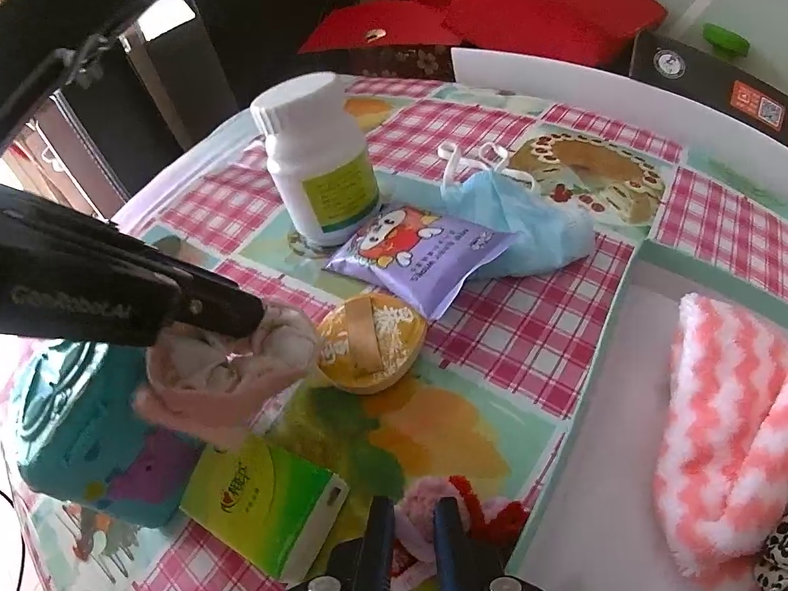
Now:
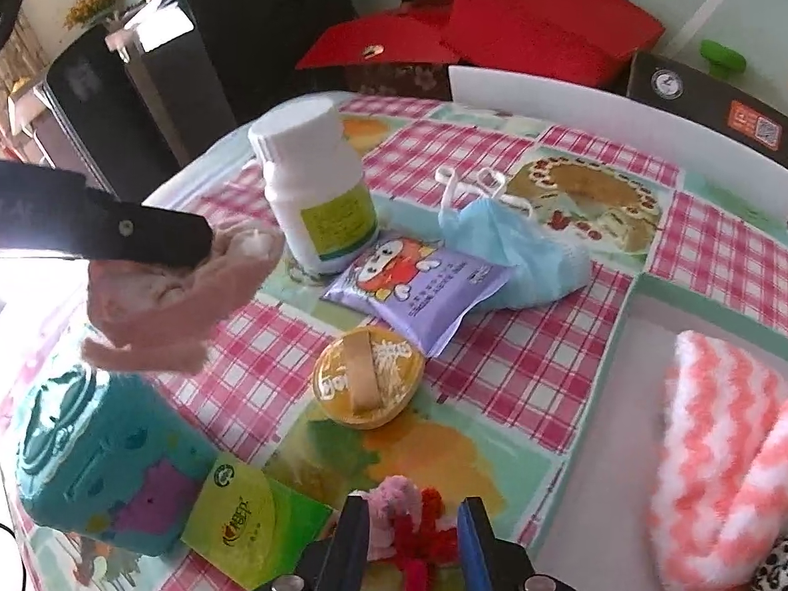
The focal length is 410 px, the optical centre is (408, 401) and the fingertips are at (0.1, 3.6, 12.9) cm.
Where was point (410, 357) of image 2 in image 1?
[411, 322]
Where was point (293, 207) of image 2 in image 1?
[295, 179]
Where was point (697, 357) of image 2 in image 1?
[701, 319]
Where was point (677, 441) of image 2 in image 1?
[684, 404]
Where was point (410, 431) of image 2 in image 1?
[412, 397]
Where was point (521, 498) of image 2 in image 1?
[524, 463]
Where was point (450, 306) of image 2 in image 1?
[451, 271]
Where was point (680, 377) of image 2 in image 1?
[685, 340]
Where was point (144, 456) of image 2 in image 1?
[142, 421]
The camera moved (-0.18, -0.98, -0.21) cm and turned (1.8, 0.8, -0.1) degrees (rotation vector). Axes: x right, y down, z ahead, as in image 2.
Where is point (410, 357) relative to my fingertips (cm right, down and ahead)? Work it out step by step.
In image 1: (411, 322)
Lens distortion: small
Without the rotation = (411, 322) rotated by (-1.8, -0.8, 0.1) degrees = (405, 335)
Parallax in y = 335 - 357 = -22 px
Pixels from centre = 335 - 401 = -66 px
Depth = (focal length * move down - pixels from centre * move ahead) / parallax = (410 * (-0.98) - (-66) * (-0.21)) / (-22) = (-401.8 - 13.86) / (-22) = -415.66 / (-22) = 18.9 cm
Right of the camera = (x - centre x) * depth / focal length = (410 - 408) * 18.9 / 410 = 0.1 cm
Down from the camera = (y - centre y) * depth / focal length = (357 - 401) * 18.9 / 410 = -2.0 cm
Offset = (right, down, depth) - fingertips = (0.1, -2.0, 18.9) - (0.1, 3.6, 12.9) = (0.0, -5.6, 6.0) cm
If I closed now, would that point be between the fingertips? no
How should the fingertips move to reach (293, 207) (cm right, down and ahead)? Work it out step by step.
In image 1: (295, 179)
Lens distortion: too large to triangulate
Depth ~ 19.8 cm
Right of the camera ~ -6.3 cm
Down from the camera ~ -10.5 cm
Offset = (right, down, depth) - fingertips = (-6.3, -10.5, 19.8) - (0.1, 3.6, 12.9) = (-6.4, -14.1, 6.9) cm
If I closed now, would that point be between the fingertips? no
